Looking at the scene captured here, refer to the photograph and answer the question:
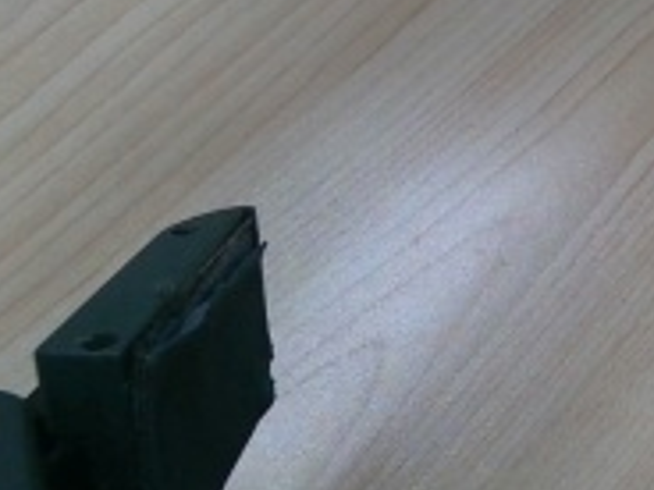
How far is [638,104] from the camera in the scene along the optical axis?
0.180 meters

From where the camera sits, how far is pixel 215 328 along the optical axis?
0.093 meters

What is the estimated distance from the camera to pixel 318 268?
0.558ft

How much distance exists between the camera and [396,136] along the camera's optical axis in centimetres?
18.2

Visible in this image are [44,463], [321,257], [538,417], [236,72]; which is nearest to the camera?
[44,463]

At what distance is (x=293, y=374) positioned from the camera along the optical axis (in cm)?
16.1

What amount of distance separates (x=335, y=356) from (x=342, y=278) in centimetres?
1.7

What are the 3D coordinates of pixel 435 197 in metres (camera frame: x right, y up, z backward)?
(0.025, 0.011, -0.175)

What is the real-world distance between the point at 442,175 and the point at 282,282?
0.143 feet

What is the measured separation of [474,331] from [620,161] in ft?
0.182

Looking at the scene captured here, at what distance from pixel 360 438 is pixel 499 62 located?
98 mm

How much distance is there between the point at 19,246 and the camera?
0.179 meters

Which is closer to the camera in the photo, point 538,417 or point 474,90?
point 538,417

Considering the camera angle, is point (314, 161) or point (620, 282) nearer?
point (620, 282)

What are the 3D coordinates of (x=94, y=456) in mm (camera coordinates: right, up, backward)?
(-22, -20, -79)

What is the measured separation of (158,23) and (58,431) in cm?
14.4

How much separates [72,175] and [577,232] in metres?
0.113

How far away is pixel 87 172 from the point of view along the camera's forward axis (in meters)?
0.186

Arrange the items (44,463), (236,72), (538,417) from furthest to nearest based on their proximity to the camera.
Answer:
(236,72) → (538,417) → (44,463)

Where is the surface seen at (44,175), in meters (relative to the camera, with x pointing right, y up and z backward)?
(-0.061, 0.015, -0.186)

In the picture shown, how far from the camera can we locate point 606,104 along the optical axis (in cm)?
18.1

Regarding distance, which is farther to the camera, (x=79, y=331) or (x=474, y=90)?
(x=474, y=90)

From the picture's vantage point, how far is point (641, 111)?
0.179m
